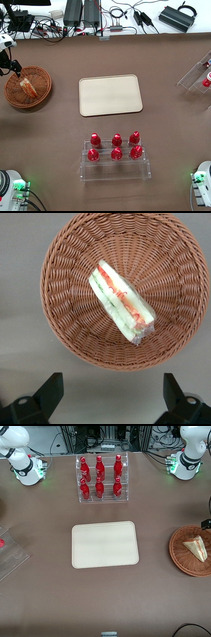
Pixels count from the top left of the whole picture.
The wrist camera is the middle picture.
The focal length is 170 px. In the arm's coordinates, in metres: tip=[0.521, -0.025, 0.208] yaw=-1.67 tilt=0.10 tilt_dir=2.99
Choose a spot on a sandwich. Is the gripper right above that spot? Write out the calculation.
Sandwich: pixel (120, 302)
Spot straight below the gripper: (121, 319)
Gap right in the picture: about 0.003 m
Gap up in the picture: about 0.054 m
Picture right, in the arm's axes = (cos(yaw), sin(yaw)) = (cos(-1.67), sin(-1.67)) = (-0.099, -0.995)
Picture up, in the arm's axes = (-sin(yaw), cos(yaw)) = (0.995, -0.099)
Move = gap right * picture right + gap up * picture up = 0.003 * (-0.099, -0.995) + 0.054 * (0.995, -0.099) = (0.053, -0.008) m
Target = tip + move = (0.521, -0.025) + (0.053, -0.008) = (0.574, -0.033) m
Length of the move = sqrt(0.053^2 + (-0.008)^2) = 0.054 m
Lined up (within 0.02 m)? 0.054 >= 0.02, so no
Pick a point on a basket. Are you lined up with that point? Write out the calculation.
Basket: pixel (183, 270)
Spot straight below the gripper: (121, 319)
Gap right in the picture: about 0.117 m
Gap up in the picture: about 0.099 m
Picture right, in the arm's axes = (cos(yaw), sin(yaw)) = (cos(-1.67), sin(-1.67)) = (-0.099, -0.995)
Picture up, in the arm's axes = (-sin(yaw), cos(yaw)) = (0.995, -0.099)
Move = gap right * picture right + gap up * picture up = 0.117 * (-0.099, -0.995) + 0.099 * (0.995, -0.099) = (0.087, -0.126) m
Target = tip + move = (0.521, -0.025) + (0.087, -0.126) = (0.608, -0.151) m
Length of the move = sqrt(0.087^2 + (-0.126)^2) = 0.153 m
Lined up (within 0.02 m)? 0.153 >= 0.02, so no
